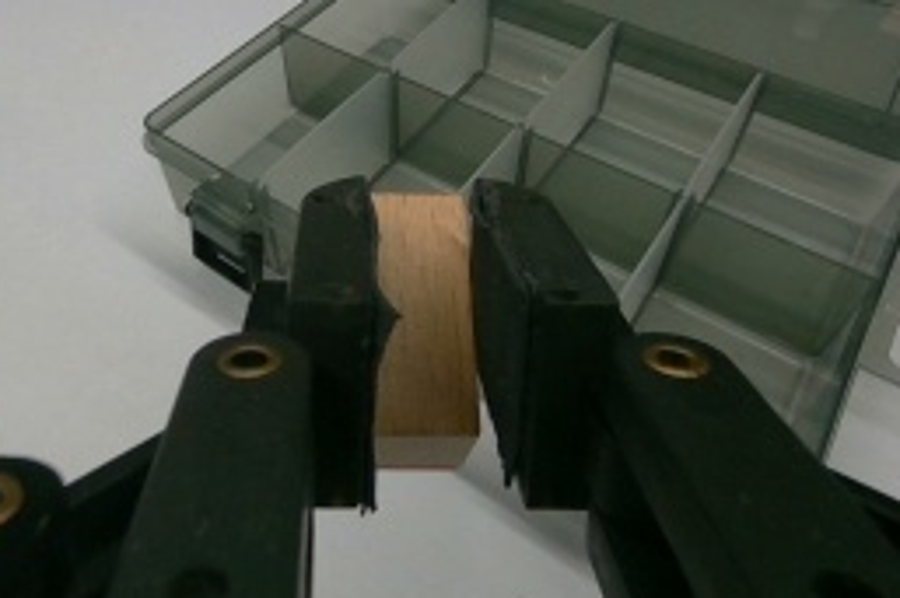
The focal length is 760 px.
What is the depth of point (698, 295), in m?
0.221
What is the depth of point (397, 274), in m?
0.096
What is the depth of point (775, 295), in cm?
20.2
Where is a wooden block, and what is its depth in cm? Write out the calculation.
Position in the image: (425, 302)
Edges: (424, 196), (428, 466)
Span in the image = √((428 − 424)² + (466 − 196)²) = 270 px
Actual span ≈ 3.3 cm
Distance = focal length × actual span ÷ span in the image = 760 × 3.3 ÷ 270 = 9.3 cm
